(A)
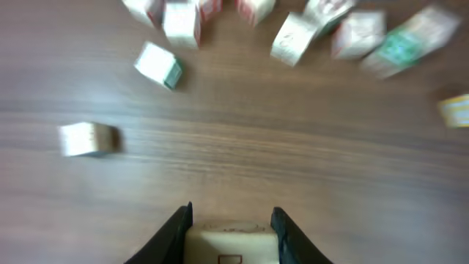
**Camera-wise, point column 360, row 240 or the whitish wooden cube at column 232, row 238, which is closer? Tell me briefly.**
The nearer one is the whitish wooden cube at column 232, row 238.

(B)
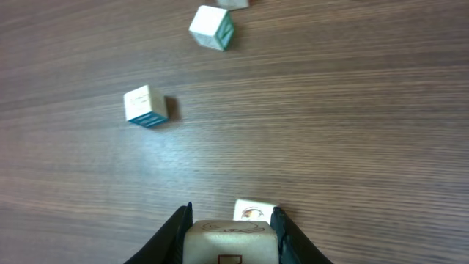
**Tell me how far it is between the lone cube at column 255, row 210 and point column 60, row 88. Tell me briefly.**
Approximately 0.311 metres.

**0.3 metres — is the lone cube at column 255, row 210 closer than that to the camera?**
yes

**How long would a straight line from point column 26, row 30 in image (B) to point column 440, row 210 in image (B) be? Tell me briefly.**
approx 0.562 metres

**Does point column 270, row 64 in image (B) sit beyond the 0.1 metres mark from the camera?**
yes

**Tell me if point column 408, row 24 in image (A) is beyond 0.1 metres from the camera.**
yes

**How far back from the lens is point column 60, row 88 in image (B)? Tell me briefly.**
Its depth is about 0.320 metres.

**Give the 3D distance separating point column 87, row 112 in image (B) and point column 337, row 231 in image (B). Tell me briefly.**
I get 0.303 metres.

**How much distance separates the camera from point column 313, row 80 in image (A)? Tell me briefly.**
Maybe 0.257 metres.

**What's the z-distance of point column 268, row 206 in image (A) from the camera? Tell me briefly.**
0.247 metres from the camera.

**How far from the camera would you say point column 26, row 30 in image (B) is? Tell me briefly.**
That's 0.374 metres.

